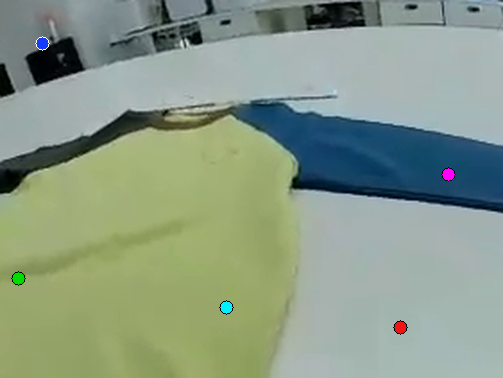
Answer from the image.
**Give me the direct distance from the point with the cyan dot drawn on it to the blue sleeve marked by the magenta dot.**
approx. 20.1 cm

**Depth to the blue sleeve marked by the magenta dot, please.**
approx. 27.2 cm

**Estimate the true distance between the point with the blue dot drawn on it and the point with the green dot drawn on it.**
approx. 287.8 cm

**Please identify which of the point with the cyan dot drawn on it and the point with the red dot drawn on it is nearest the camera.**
the point with the red dot drawn on it

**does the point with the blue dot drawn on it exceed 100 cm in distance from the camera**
yes

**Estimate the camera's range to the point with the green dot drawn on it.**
approx. 24.6 cm

